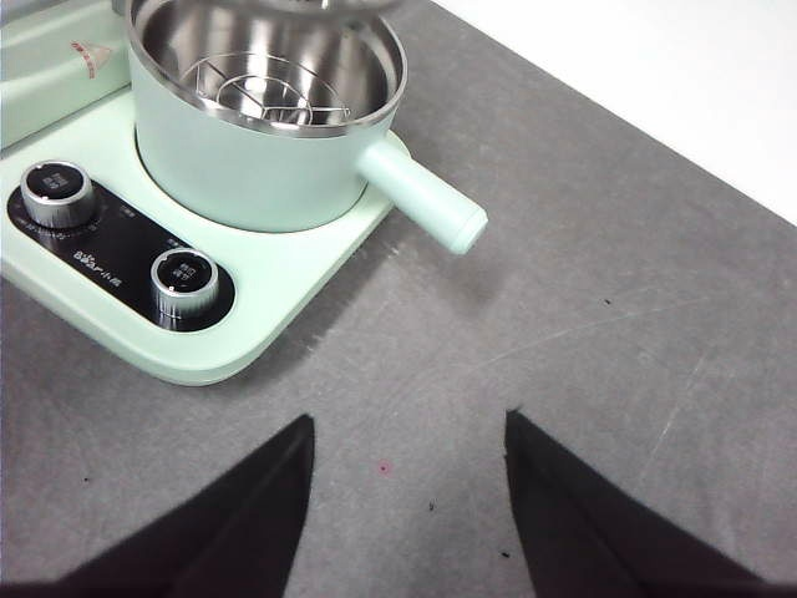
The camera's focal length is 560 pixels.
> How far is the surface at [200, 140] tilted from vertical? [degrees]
About 2 deg.
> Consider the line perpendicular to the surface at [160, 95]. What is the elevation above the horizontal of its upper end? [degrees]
About 0 deg.
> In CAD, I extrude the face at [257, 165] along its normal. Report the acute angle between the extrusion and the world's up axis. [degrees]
About 88 deg.
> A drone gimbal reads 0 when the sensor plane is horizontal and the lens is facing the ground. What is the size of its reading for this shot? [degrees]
About 37 deg.
